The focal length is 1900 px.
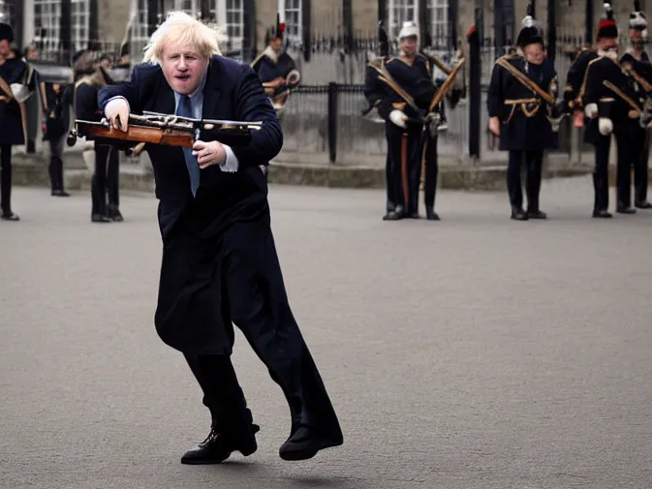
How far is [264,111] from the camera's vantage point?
655 cm

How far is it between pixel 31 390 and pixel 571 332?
3.32 metres

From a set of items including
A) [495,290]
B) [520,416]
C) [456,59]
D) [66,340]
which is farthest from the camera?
[456,59]

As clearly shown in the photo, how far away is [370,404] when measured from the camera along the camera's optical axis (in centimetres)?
825

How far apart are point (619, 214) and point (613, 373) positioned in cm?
1074

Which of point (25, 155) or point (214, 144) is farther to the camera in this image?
point (25, 155)

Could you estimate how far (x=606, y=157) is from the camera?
19.6 meters

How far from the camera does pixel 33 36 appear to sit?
34.8 m

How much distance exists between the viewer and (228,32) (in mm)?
31571

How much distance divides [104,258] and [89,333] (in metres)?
4.61

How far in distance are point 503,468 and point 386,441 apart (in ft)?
2.20

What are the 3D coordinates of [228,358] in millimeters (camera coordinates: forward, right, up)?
(6819, -351, -410)

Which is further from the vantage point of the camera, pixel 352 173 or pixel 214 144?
pixel 352 173

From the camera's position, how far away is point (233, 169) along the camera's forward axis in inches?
252

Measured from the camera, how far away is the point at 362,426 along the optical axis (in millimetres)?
7708

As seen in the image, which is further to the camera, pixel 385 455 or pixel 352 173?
pixel 352 173

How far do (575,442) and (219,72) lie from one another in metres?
2.05

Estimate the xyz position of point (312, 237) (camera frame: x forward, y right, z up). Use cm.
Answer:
(1692, -12, 6)

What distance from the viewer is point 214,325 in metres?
6.63

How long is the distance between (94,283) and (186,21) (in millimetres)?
6852

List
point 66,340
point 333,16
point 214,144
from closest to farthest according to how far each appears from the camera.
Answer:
point 214,144 → point 66,340 → point 333,16

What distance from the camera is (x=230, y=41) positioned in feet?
103

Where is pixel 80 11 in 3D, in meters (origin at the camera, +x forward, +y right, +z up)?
(35.01, -4.52, 4.30)
